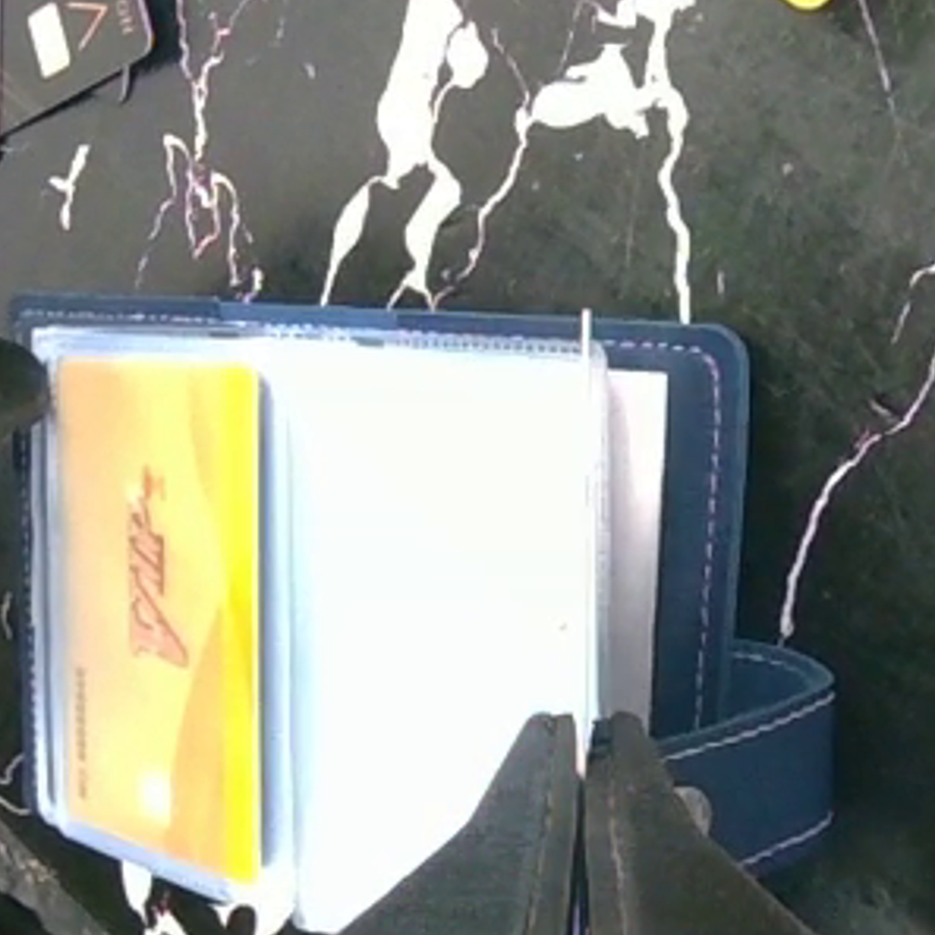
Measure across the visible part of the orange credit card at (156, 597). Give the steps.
Real size: about 8.7 cm
Endpoints: (155, 359), (159, 860)
Apparent size = sqrt((159 - 155)^2 + (860 - 359)^2) = 501 px
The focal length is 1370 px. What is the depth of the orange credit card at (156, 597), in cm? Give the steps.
Distance from the camera = focal length * real size / apparent size = 1370 * 8.7 / 501 = 23.8 cm
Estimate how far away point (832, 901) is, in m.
0.187
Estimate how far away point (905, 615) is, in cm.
17.6
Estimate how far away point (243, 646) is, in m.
0.219
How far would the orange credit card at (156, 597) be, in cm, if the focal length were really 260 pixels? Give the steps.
Distance from the camera = focal length * real size / apparent size = 260 * 8.7 / 501 = 4.5 cm
